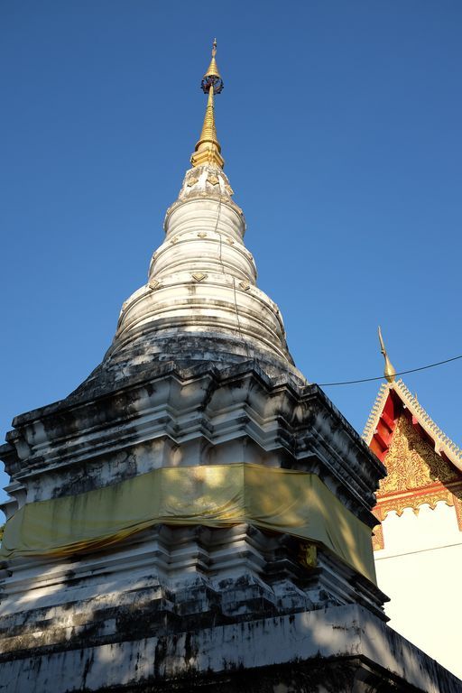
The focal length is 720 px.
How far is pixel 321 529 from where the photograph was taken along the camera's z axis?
6.13 meters

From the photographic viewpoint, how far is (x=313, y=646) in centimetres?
406

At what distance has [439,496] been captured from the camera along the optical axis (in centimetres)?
1448

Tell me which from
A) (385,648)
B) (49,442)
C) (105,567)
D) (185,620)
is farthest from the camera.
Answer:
(49,442)

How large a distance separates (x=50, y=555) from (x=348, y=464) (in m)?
3.13

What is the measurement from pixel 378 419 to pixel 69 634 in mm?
11205

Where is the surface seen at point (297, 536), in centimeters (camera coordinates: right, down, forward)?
(55, 158, 598)

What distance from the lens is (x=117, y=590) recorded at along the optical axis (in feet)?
18.6

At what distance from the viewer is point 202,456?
21.5 ft

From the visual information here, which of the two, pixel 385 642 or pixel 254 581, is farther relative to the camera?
pixel 254 581

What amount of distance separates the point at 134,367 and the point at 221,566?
7.94 ft

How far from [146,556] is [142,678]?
1568 mm

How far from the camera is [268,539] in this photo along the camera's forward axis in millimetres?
6094

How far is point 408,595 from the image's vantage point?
535 inches

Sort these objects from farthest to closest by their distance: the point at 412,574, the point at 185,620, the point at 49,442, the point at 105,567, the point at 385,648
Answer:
the point at 412,574 → the point at 49,442 → the point at 105,567 → the point at 185,620 → the point at 385,648

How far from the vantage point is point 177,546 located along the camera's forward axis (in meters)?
5.95

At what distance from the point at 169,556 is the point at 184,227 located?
23.3 ft

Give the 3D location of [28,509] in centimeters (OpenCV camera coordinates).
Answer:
(-190, 152, 674)

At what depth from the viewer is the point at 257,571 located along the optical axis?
231 inches

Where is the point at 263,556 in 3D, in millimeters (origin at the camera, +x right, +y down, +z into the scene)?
(277, 1765, 6055)

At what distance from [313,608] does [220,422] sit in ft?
6.18

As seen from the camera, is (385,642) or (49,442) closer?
(385,642)

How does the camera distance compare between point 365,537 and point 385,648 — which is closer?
point 385,648
